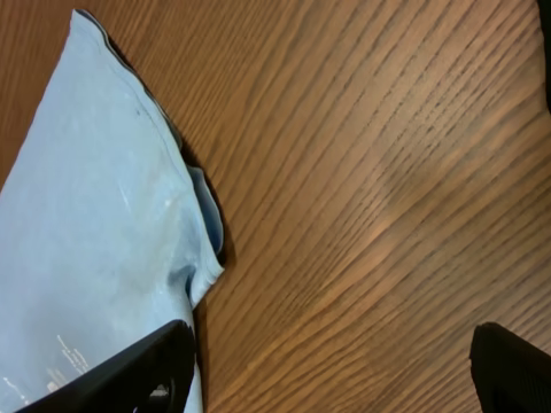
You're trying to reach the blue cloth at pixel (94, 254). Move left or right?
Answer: Left.
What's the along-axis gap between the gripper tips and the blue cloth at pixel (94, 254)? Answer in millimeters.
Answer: Roughly 200 mm.
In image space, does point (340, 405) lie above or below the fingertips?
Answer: Below.
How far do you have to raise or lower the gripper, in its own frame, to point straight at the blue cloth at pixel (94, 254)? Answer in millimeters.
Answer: 101 mm down.
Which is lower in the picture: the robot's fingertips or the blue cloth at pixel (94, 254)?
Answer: The robot's fingertips.
